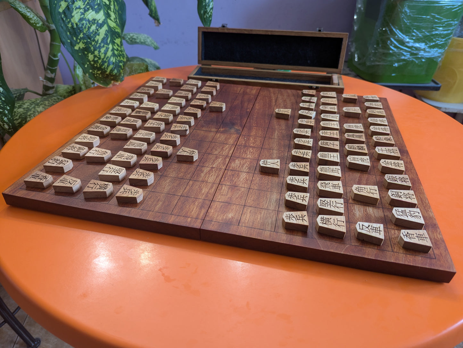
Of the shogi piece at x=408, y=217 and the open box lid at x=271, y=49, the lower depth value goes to the shogi piece.
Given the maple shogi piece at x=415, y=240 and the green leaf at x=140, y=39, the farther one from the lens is the green leaf.
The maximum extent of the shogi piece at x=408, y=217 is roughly 3 centimetres.
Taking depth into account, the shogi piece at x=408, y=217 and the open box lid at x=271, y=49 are 40 centimetres apart.
